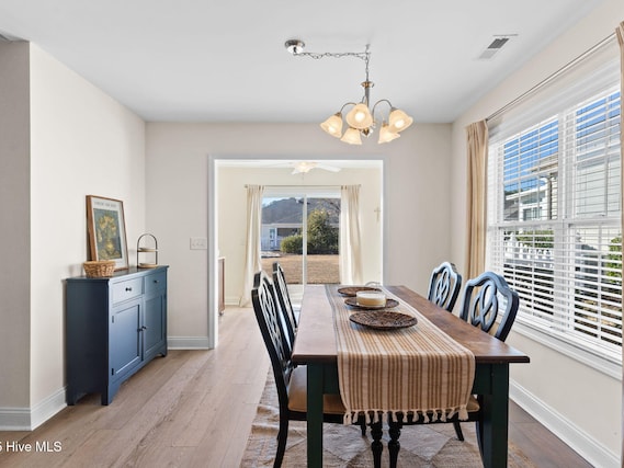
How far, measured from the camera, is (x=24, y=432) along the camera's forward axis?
2.32m

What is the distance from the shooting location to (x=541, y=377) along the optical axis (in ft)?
8.19

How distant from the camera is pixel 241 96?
10.6 ft

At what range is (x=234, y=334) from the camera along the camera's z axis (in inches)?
180

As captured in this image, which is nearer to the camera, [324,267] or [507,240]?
[507,240]

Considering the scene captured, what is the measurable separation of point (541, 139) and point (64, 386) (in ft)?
12.4

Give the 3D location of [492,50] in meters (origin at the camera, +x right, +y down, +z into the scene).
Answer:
(1.19, -1.20, 2.44)

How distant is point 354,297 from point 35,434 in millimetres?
2172

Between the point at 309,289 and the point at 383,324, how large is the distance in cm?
119

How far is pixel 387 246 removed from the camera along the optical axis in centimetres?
400

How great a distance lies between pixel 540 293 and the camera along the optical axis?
2569 mm

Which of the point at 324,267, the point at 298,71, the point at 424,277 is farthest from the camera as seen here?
the point at 324,267

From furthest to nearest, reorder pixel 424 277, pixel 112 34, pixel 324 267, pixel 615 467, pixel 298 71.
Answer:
1. pixel 324 267
2. pixel 424 277
3. pixel 298 71
4. pixel 112 34
5. pixel 615 467

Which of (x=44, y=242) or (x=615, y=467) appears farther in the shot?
(x=44, y=242)

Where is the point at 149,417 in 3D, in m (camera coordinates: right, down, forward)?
(-1.09, 1.23, 2.51)

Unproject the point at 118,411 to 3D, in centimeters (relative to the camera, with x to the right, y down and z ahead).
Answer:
(-134, 124, 259)

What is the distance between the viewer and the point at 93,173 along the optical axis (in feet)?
9.99

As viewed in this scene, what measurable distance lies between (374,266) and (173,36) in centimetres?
483

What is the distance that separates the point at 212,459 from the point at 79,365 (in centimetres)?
133

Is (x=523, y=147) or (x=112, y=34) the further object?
(x=523, y=147)

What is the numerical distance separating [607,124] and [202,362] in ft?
11.7

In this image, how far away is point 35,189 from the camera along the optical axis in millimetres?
2396

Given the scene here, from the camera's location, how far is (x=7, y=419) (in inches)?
92.2
